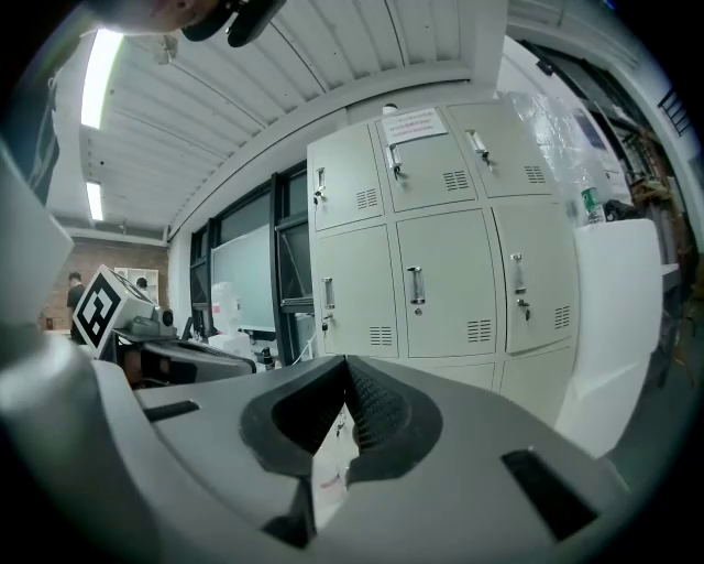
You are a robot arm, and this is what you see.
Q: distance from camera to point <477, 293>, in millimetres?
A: 396 mm
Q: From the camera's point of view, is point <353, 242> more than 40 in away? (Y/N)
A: N
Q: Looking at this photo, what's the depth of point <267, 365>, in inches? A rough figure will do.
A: 60 in
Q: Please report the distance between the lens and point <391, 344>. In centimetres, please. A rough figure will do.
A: 49 cm
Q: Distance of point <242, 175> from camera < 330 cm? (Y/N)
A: Y
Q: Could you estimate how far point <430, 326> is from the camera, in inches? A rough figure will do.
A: 18 in
